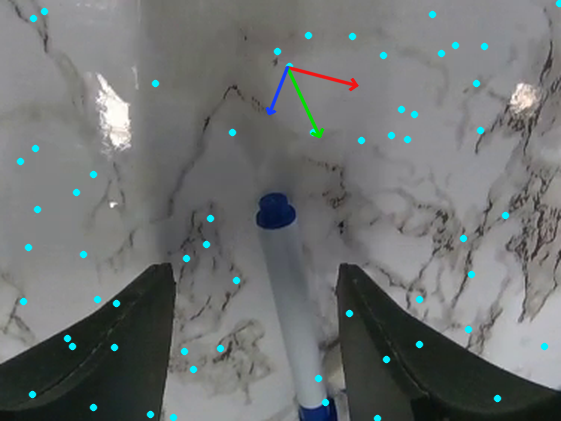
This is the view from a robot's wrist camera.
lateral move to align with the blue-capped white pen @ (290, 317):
right 1 centimeter
